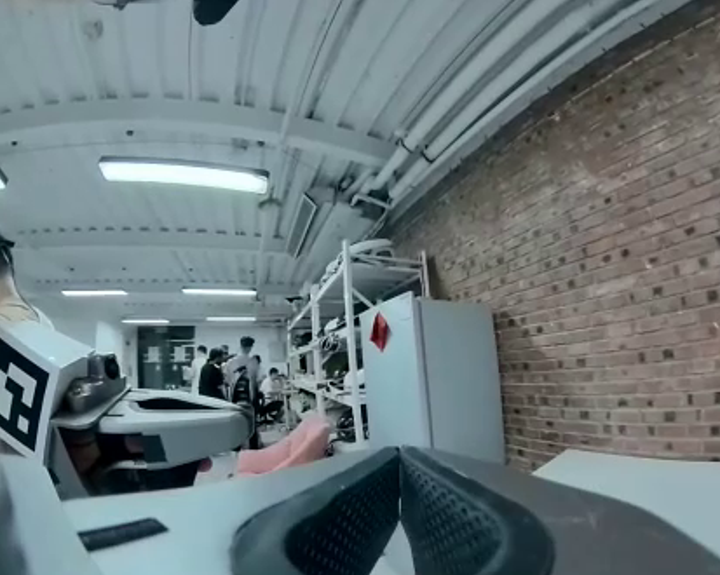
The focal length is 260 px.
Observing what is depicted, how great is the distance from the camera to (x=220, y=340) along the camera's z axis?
188.60 inches

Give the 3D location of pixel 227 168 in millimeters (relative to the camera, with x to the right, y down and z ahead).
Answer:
(-921, -827, 1715)

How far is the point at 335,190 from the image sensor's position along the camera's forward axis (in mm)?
2521

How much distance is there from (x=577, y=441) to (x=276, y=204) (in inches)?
98.53

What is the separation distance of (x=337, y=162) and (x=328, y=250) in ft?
4.027

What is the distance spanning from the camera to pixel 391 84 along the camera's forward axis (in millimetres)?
1558

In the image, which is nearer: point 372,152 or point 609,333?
point 609,333

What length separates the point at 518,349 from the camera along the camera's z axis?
1192 millimetres

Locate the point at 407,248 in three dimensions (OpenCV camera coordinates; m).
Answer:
(0.412, -0.354, 2.317)

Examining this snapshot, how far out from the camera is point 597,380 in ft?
2.593

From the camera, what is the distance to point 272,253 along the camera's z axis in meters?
3.591

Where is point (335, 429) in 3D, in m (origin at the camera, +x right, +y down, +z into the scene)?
(-0.238, 1.215, 2.090)

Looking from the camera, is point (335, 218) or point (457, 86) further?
point (335, 218)

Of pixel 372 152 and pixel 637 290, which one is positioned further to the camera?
pixel 372 152

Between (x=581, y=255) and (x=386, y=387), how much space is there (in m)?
1.105

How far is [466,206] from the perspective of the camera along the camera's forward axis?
1646mm

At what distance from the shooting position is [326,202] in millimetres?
2432

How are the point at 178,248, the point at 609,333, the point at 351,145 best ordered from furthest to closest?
the point at 178,248, the point at 351,145, the point at 609,333

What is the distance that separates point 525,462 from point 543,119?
186.7 centimetres

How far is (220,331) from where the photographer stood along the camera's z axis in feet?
15.861

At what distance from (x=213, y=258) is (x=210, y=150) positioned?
234.3 centimetres

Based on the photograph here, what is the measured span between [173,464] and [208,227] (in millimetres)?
3676

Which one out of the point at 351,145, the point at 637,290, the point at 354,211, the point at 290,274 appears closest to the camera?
the point at 637,290
